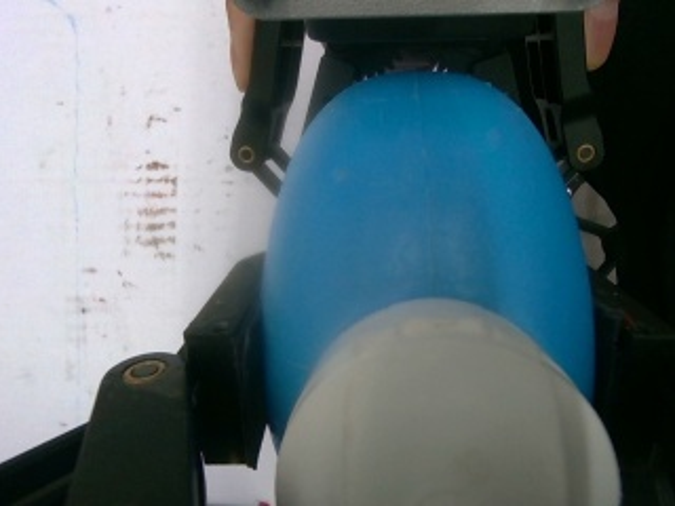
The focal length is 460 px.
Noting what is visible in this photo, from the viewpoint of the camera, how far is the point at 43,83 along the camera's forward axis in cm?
34.7

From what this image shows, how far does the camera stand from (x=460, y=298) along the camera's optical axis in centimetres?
6.4

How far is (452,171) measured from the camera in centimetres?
6.3

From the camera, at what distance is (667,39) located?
36.7cm

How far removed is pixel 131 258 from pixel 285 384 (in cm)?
31.5

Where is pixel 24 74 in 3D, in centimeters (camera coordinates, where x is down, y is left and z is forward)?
(-13.2, 23.1, 34.8)

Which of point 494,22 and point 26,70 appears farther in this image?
point 26,70

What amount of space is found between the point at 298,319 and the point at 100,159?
33.5 cm

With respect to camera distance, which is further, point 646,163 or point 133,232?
point 646,163

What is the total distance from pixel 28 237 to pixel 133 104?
0.430ft

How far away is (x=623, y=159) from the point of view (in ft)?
1.31

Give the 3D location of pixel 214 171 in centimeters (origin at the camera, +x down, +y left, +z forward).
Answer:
(-6.0, 9.0, 34.1)

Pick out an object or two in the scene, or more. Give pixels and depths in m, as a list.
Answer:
- grey cap (448, 412): 0.051 m

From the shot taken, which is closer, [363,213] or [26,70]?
[363,213]

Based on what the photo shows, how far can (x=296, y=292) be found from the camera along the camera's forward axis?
0.07 meters

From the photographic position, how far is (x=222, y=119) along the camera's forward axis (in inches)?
13.27

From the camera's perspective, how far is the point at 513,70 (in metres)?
0.12
